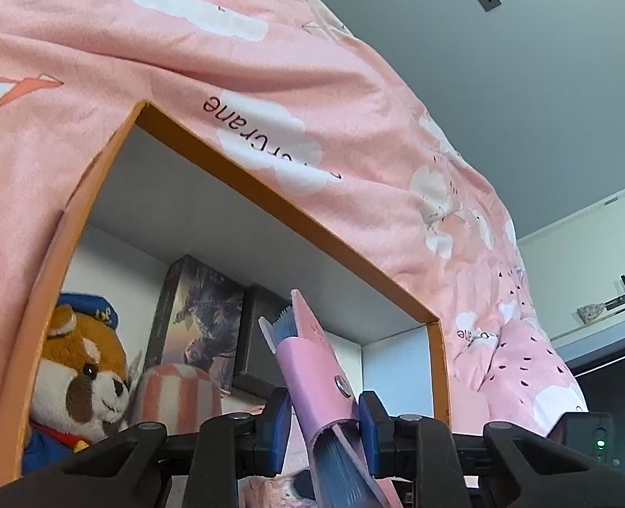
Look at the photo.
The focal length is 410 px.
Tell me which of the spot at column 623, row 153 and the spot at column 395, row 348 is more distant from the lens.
the spot at column 623, row 153
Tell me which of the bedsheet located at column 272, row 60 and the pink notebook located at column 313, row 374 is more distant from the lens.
the bedsheet
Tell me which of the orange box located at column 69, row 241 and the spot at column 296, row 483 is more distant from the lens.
the spot at column 296, row 483
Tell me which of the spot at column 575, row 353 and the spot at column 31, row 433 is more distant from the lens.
the spot at column 575, row 353
